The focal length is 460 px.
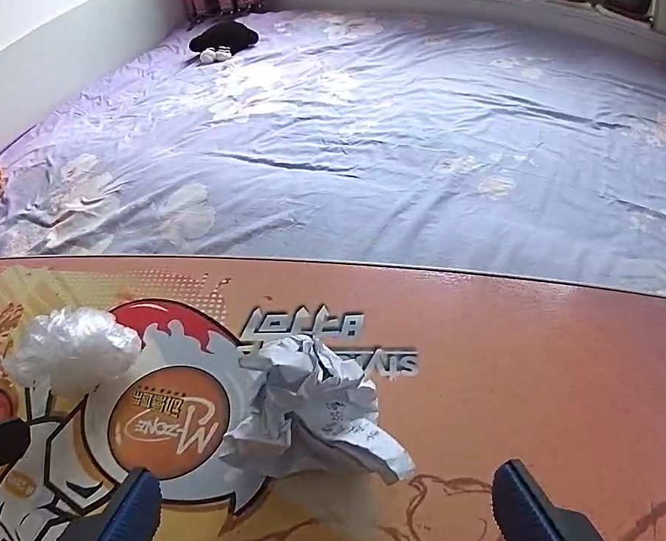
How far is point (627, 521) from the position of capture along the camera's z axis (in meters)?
0.13

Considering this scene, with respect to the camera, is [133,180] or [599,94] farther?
[599,94]

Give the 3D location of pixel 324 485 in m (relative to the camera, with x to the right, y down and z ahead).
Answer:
(-0.003, 0.083, 0.165)

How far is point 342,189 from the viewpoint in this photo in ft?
2.46

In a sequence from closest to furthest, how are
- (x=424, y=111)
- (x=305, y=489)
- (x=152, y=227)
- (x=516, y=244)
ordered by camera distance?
(x=305, y=489)
(x=516, y=244)
(x=152, y=227)
(x=424, y=111)

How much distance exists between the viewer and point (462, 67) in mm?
1111

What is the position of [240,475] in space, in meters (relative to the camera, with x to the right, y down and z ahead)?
(-0.038, 0.083, 0.171)

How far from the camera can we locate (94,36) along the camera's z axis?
1.32m

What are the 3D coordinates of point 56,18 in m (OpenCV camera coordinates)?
(-0.895, -0.887, 1.158)

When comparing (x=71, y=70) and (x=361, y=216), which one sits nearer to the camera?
(x=361, y=216)

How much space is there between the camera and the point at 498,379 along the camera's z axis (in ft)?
0.63

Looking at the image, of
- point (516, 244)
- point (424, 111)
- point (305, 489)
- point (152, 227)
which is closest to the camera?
point (305, 489)

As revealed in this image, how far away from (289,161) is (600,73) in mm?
939

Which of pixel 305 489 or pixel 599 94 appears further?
pixel 599 94

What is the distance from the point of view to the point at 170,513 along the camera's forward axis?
160 millimetres

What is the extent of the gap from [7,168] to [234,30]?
0.82m

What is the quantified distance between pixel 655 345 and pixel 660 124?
102.1 centimetres

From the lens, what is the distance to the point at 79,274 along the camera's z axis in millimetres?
290

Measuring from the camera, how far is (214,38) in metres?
1.36

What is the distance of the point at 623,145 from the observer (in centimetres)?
82.1

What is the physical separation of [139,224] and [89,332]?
61.9 centimetres

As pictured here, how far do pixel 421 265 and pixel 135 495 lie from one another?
0.54 m

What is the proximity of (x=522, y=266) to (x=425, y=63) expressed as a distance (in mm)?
792
